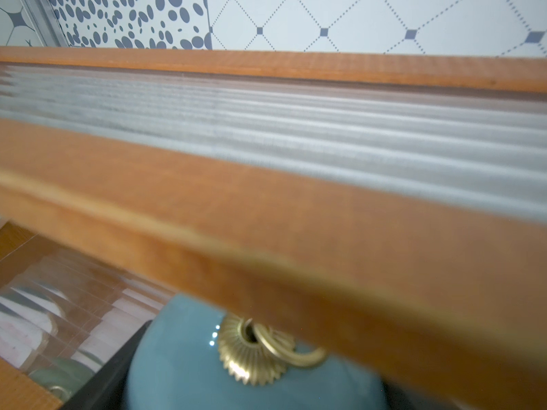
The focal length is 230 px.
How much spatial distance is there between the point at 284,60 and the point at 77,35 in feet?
1.724

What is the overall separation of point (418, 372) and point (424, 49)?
0.734 ft

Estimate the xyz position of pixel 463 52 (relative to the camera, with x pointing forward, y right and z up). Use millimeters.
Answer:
(177, 135, 102)

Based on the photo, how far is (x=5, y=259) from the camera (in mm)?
179

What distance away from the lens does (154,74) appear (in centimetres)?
10.2

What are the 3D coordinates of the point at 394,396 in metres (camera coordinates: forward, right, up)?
(0.070, 0.034, -0.051)

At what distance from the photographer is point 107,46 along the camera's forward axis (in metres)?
0.358

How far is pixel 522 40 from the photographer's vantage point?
0.162m

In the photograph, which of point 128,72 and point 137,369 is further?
point 128,72

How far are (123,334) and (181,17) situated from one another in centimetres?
32.0

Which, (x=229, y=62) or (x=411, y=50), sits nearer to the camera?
(x=229, y=62)

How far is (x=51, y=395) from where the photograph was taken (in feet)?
0.380

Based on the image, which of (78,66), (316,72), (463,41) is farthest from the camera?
(463,41)

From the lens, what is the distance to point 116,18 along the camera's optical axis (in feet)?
1.033

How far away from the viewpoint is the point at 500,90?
7.7 centimetres

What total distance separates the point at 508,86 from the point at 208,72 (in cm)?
10.3

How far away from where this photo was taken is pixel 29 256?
0.603ft

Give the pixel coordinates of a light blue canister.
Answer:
[183,369]
